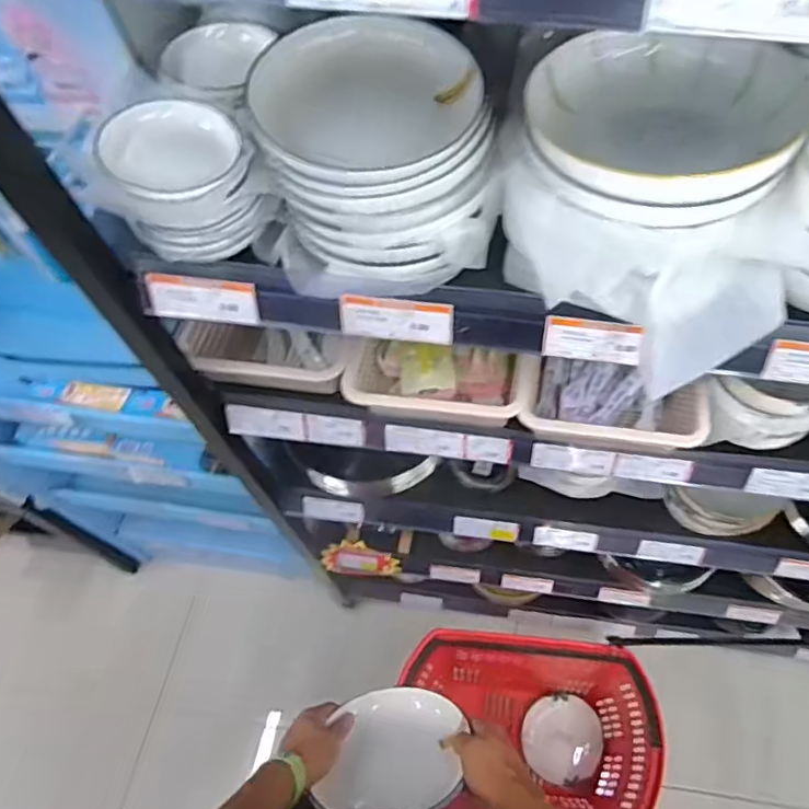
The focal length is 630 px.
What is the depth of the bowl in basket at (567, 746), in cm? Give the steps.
Opposite edges: (562, 692), (562, 788)
Physical size ≈ 20.8 cm
Apparent size = 788 − 692 = 96 px
Distance from the camera = focal length × physical size / apparent size = 630 × 20.8 / 96 = 136.5 cm
